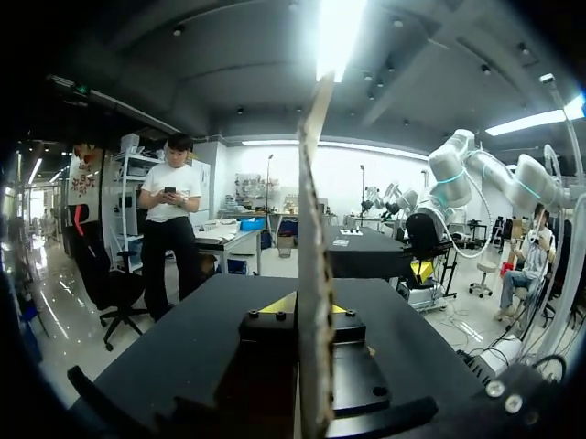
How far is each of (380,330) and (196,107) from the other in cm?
464.0

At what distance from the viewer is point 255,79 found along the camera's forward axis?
8.910ft

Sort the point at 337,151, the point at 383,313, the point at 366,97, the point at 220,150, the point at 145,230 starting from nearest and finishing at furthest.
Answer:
1. the point at 383,313
2. the point at 145,230
3. the point at 366,97
4. the point at 220,150
5. the point at 337,151

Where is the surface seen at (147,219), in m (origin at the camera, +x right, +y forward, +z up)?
(-1.172, 1.121, 0.048)

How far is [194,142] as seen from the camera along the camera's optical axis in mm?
4002

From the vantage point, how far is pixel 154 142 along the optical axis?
320.2 centimetres

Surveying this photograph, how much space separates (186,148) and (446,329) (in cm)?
257.0

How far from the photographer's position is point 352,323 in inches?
2.82

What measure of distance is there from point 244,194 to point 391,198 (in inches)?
147.10

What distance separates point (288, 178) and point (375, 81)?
3.077 meters

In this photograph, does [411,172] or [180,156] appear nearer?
[180,156]

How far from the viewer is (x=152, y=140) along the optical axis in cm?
318.3

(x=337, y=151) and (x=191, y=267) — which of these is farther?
(x=337, y=151)

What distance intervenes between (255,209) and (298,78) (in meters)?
3.226

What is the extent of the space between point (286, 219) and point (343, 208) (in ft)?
4.846

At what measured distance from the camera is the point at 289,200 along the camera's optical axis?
4730 millimetres

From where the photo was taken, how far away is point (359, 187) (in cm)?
469.0

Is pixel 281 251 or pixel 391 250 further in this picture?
pixel 281 251

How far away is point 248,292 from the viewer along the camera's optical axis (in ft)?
1.931

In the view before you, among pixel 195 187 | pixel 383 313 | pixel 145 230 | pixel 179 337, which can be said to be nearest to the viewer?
pixel 179 337

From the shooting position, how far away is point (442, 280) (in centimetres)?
164.4

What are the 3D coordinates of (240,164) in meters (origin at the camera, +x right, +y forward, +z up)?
(-1.628, 4.733, 1.645)

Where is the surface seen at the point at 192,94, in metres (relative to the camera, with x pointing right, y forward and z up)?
(-2.241, 2.786, 2.708)
